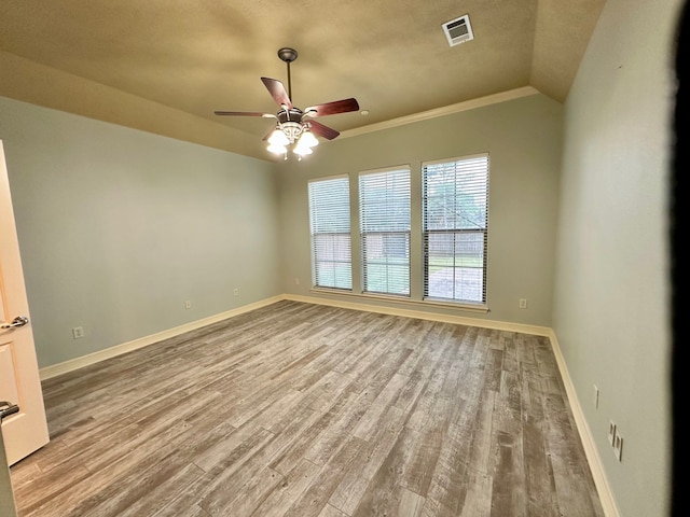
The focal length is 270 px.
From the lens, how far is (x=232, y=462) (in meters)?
1.68

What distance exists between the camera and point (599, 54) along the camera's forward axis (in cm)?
167

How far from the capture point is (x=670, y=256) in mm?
826

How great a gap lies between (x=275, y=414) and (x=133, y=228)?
2.95 metres

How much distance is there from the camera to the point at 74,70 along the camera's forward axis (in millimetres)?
2480

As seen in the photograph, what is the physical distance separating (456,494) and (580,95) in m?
2.95

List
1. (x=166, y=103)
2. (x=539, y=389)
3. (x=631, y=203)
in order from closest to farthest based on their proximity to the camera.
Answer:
(x=631, y=203)
(x=539, y=389)
(x=166, y=103)

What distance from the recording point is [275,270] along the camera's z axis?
5492 mm

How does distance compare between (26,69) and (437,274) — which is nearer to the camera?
(26,69)

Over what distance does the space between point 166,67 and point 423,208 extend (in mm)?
3304

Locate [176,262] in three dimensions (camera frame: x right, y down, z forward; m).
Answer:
(-2.39, 0.05, 3.89)

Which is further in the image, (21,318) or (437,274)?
(437,274)

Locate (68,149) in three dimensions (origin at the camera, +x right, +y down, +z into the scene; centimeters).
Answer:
(-293, -116, 291)

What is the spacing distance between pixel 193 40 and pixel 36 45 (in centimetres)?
119

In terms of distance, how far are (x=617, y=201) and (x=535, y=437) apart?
4.98 ft

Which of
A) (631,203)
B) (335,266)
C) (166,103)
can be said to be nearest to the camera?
(631,203)

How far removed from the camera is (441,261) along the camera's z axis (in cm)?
395

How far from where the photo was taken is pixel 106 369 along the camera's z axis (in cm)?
293

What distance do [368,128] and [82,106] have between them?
343 cm

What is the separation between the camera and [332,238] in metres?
4.99

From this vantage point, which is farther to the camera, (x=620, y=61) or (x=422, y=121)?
(x=422, y=121)

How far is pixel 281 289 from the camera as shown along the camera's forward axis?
18.6 feet

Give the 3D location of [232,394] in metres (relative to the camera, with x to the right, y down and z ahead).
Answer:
(-0.98, 1.19, 2.39)
